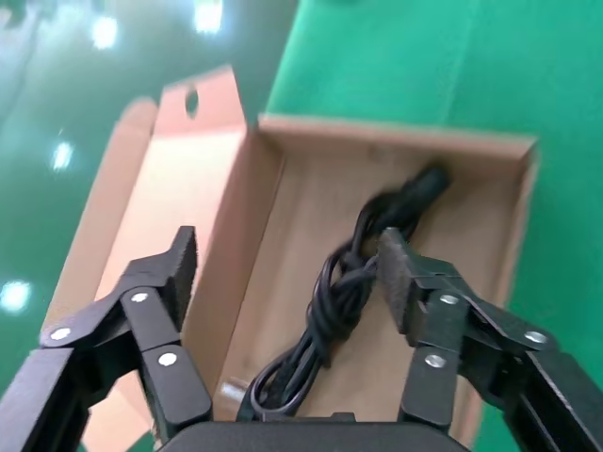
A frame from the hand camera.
Query: Of the spot at (551, 314) and the spot at (408, 82), which one is farther from the camera?
A. the spot at (408, 82)
B. the spot at (551, 314)
Result: A
Query: Give me the depth of the spot at (601, 371).
A. 12.3 cm
B. 48.7 cm
C. 96.9 cm
D. 24.4 cm
Result: D
Query: Camera distance of the spot at (469, 175)?
A. 59.5 cm
B. 14.0 cm
C. 28.9 cm
Result: C
Query: Tell me the distance from the camera to the spot at (186, 133).
A. 15.2 cm
B. 38.9 cm
C. 24.4 cm
Result: B
Query: Does the gap between the lens and the spot at (37, 251) exceed 70 cm?
A. No
B. Yes
Result: A
Query: How far away does the spot at (119, 271) sit from the point where this was shot?
A. 79.0 cm
B. 39.2 cm
Result: B
